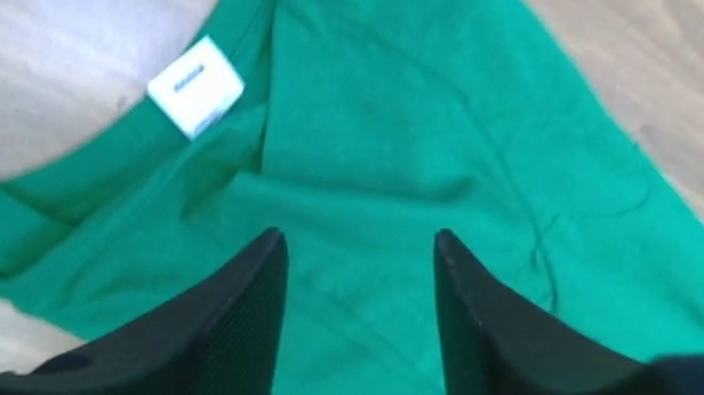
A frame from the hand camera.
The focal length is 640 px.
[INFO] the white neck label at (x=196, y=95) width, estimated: 3.3 cm
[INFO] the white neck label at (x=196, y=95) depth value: 26.1 cm
